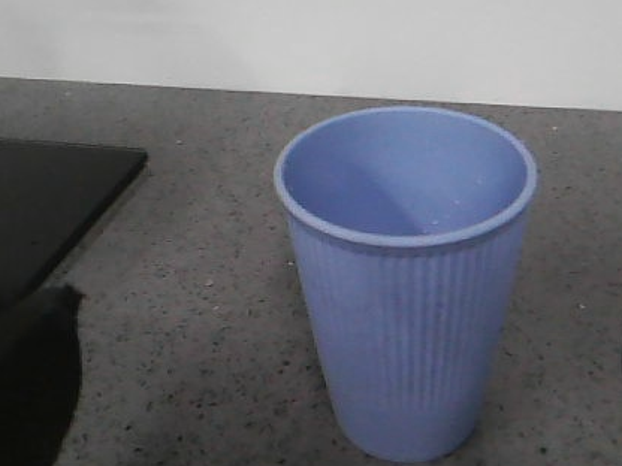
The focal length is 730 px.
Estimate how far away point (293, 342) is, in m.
0.310
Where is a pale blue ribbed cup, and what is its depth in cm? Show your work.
Position in the image: (405, 199)
Endpoints: (388, 108), (470, 432)
Span in pixels = √((470 - 388)² + (432 - 108)²) = 334 px
True span ≈ 11.7 cm
Depth = focal length · true span / span in pixels = 730 · 11.7 / 334 = 25.6 cm
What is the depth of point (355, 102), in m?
0.513
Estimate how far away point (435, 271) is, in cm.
19.8
